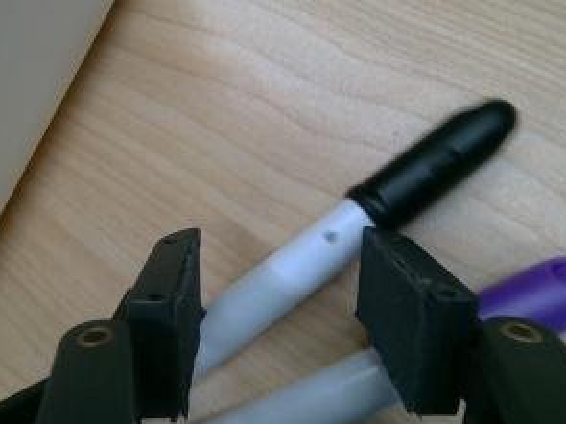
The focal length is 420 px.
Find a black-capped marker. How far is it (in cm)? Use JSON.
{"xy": [434, 164], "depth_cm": 11.0}
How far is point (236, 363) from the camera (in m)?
0.117
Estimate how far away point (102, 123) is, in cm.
13.8
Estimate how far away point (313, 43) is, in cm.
13.1
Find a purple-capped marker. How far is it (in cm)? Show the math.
Pixel: (553, 288)
Endpoints: (531, 267), (561, 331)
Size in the image = √((561 - 531)² + (331 - 267)²) = 71 px
Physical size ≈ 1.6 cm
Distance = focal length · physical size / size in the image = 420 · 1.6 / 71 = 9.5 cm
